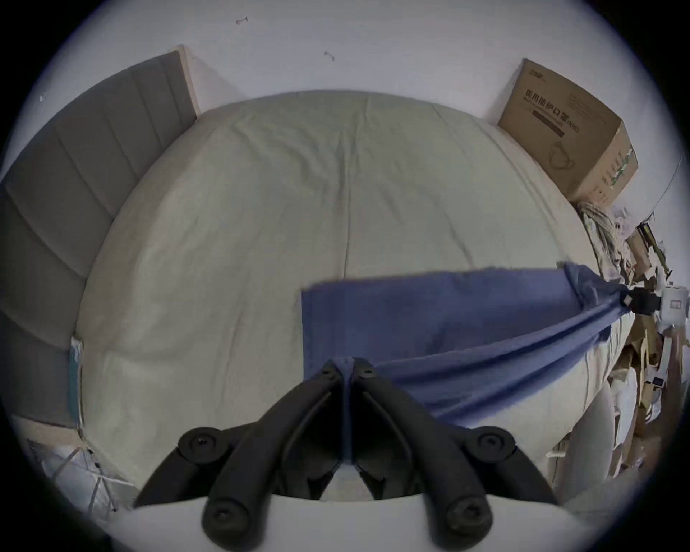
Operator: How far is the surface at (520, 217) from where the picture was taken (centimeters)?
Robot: 30.7
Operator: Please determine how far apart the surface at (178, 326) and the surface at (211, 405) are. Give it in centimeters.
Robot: 9.9
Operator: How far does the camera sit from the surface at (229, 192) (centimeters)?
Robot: 27.9
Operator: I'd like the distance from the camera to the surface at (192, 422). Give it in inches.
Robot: 5.4
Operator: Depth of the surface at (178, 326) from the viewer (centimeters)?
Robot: 18.2
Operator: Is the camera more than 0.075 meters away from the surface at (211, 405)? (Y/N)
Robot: Y
